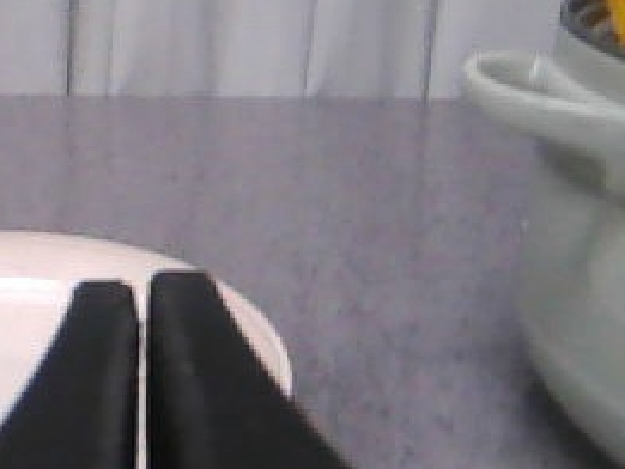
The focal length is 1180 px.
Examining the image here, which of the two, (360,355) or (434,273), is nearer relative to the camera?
(360,355)

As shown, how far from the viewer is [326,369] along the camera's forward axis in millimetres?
451

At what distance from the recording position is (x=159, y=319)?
10.5 cm

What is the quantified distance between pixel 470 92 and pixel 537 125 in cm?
2.7

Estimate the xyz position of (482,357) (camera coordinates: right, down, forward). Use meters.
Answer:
(0.062, 0.045, 0.473)

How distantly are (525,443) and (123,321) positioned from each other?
33.2cm

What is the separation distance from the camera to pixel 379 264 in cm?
54.7

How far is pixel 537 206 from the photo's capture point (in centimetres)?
40.3

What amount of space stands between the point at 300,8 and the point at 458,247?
270 mm

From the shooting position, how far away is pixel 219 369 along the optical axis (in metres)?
0.097

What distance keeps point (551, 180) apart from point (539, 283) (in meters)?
0.033

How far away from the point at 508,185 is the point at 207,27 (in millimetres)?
232

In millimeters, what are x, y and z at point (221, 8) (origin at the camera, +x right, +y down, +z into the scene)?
(-58, -148, 775)

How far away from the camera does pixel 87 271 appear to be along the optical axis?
461 millimetres

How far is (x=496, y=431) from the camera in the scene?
424 mm

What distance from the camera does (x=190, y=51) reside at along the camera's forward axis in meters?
0.772

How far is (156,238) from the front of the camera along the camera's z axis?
1.811ft

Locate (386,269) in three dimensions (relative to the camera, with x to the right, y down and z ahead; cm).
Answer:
(3.2, 1.5, 54.2)

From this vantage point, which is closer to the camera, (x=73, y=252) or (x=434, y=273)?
(x=73, y=252)

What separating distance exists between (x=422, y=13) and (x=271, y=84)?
11.1 centimetres
